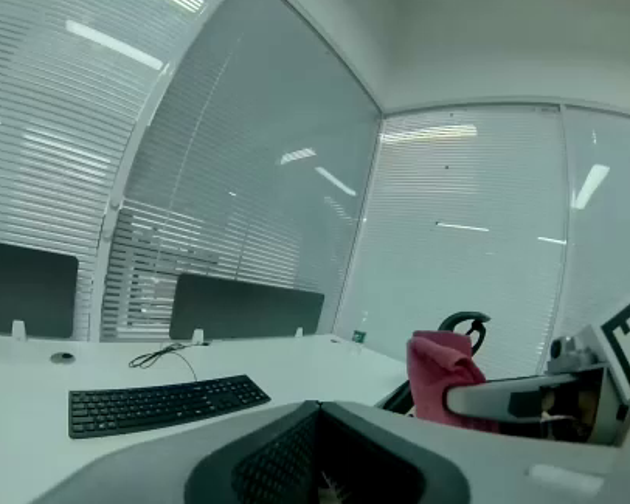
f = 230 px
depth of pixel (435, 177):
132 cm
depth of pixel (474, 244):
110 cm
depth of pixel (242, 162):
91 cm
